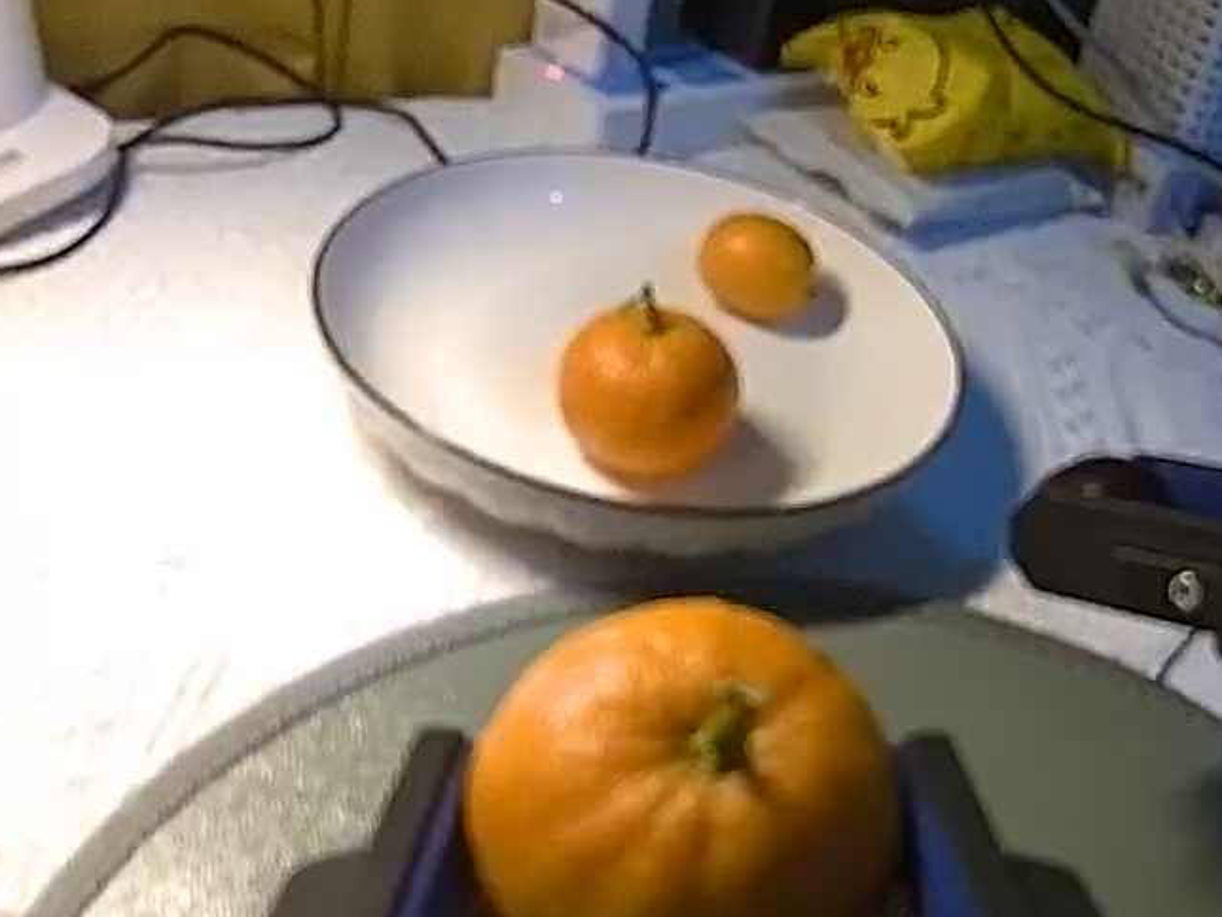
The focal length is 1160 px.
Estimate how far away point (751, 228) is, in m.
0.342
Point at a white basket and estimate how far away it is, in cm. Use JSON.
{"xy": [1207, 63], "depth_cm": 47.9}
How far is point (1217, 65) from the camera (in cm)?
47.9
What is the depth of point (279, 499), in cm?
26.4
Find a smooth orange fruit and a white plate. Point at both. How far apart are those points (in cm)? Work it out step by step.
Smooth orange fruit: at (648, 389), depth ≈ 26.8 cm
White plate: at (459, 285), depth ≈ 33.4 cm
Offset in the image plane ≈ 6.8 cm
Depth offset = 33.4 - 26.8 = 6.6 cm
Distance = sqrt(offset in the image plane^2 + depth offset^2) = sqrt(6.8^2 + 6.6^2) = 9.5 cm
